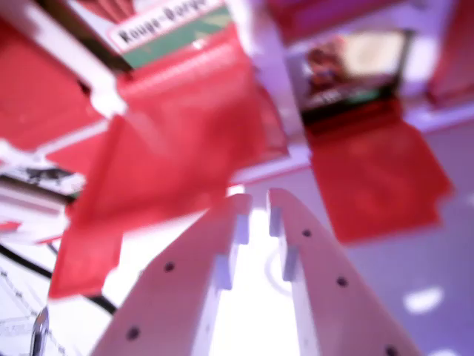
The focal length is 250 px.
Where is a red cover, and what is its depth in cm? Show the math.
Location: (382, 181)
Edge pixels: (359, 108), (399, 229)
Size in pixels = √((399 − 359)² + (229 − 108)²) = 127 px
True size ≈ 3.5 cm
Distance = focal length × true size ÷ size in pixels = 250 × 3.5 ÷ 127 = 6.9 cm
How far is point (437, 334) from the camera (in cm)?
11.9
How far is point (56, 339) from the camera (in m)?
0.168
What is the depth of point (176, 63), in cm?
4.9
